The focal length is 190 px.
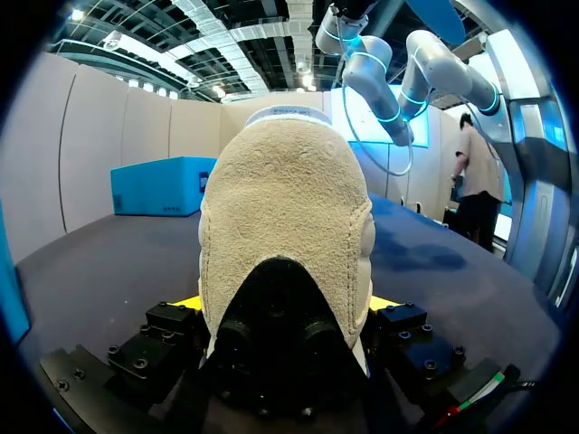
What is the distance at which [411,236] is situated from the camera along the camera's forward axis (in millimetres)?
310

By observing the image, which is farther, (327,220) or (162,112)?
(162,112)

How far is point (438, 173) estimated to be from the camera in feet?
5.952

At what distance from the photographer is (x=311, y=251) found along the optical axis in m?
0.061

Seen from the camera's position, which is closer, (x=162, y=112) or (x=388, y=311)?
(x=388, y=311)

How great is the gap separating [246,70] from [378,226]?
5.274 metres

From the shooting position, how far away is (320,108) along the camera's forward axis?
204.3cm

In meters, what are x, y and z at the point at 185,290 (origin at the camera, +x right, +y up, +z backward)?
(-0.098, -0.066, -0.155)

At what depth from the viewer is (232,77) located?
4.287m

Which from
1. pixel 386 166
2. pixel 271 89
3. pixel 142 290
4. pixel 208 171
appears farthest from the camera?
pixel 271 89

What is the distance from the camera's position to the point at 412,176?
186.2 centimetres

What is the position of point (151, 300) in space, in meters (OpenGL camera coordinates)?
(-0.124, -0.072, -0.131)

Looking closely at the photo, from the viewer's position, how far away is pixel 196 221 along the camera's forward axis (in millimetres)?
369

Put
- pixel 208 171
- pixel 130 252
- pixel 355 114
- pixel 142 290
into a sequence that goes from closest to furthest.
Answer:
pixel 142 290, pixel 130 252, pixel 208 171, pixel 355 114

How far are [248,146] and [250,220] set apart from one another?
2.7cm

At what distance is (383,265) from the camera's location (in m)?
0.212

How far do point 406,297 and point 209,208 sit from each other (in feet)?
0.596

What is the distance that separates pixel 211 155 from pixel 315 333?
286.9 centimetres

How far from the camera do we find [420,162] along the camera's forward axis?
180.0cm

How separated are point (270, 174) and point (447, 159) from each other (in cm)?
279.7

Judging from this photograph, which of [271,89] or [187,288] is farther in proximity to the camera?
[271,89]

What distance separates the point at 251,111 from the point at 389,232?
2.598m

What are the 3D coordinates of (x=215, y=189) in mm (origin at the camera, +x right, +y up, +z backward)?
(-27, 12, -68)
